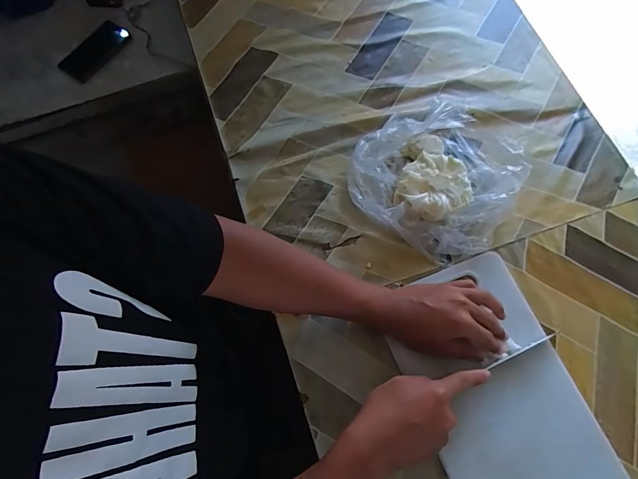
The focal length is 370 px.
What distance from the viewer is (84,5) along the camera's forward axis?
2.966 ft

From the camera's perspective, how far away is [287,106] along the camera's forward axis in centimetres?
61.1

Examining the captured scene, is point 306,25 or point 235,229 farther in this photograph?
point 306,25

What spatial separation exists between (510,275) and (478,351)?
0.118 meters

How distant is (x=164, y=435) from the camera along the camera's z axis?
32.8 cm

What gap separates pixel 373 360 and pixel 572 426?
242 millimetres

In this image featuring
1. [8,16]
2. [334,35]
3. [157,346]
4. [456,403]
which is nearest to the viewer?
[157,346]

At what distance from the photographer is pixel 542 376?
465 mm

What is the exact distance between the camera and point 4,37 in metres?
0.852

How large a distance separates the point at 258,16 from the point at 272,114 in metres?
0.206

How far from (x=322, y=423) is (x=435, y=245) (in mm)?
281

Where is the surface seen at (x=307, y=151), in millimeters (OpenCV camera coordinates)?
(-18, -138, 586)

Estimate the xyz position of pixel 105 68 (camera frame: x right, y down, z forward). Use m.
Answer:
(-0.491, -0.392, 0.858)

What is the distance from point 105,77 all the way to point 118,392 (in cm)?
82.7

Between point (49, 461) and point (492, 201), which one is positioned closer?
point (49, 461)

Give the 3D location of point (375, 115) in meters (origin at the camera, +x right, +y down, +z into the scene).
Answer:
(0.091, -0.200, 0.603)

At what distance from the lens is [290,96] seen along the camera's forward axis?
616mm

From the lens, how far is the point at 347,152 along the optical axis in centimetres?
58.7

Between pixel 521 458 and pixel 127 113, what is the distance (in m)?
0.976

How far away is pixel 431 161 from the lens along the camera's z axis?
53.7 cm

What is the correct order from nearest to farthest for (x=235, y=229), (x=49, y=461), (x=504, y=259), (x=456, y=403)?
(x=49, y=461)
(x=235, y=229)
(x=456, y=403)
(x=504, y=259)

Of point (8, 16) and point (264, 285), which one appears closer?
point (264, 285)

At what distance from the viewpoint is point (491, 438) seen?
1.493ft
